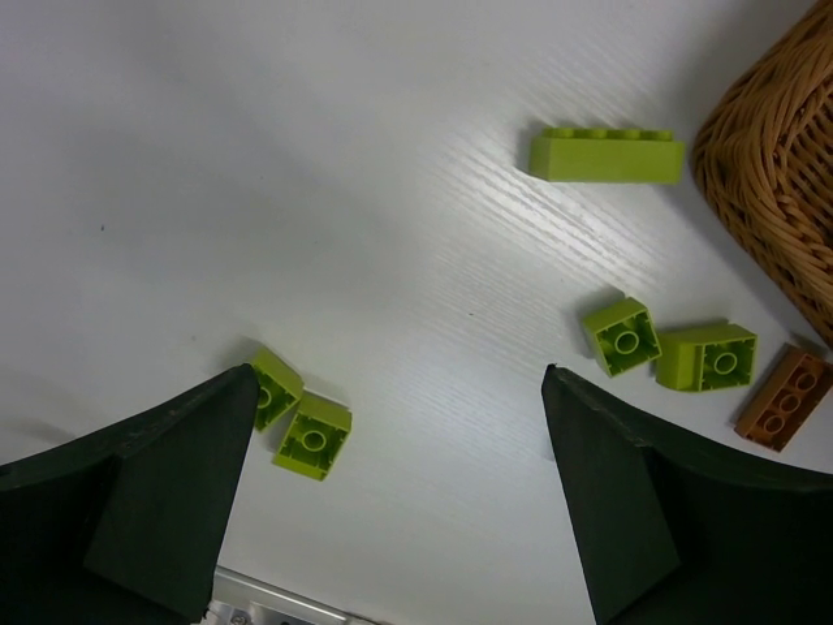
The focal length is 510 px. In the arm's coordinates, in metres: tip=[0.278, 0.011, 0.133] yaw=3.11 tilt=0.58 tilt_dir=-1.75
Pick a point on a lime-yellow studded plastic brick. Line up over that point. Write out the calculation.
Lime-yellow studded plastic brick: at (568, 155)
Spot straight below the gripper: (384, 277)
Error right in the picture ≈ 0.082 m
Error up in the picture ≈ 0.061 m
Picture right, in the arm's axes = (cos(yaw), sin(yaw)) = (cos(3.11), sin(3.11)) = (-1.000, 0.032)
Picture up, in the arm's axes = (-sin(yaw), cos(yaw)) = (-0.032, -1.000)
Move = error right × picture right + error up × picture up = 0.082 × (-1.000, 0.032) + 0.061 × (-0.032, -1.000) = (-0.084, -0.058) m
Target = tip + move = (0.278, 0.011) + (-0.084, -0.058) = (0.194, -0.047) m
Length of the move = √((-0.084)² + (-0.058)²) = 0.102 m
Lined up before the move (within 0.02 m)? 0.102 ≥ 0.02, so no
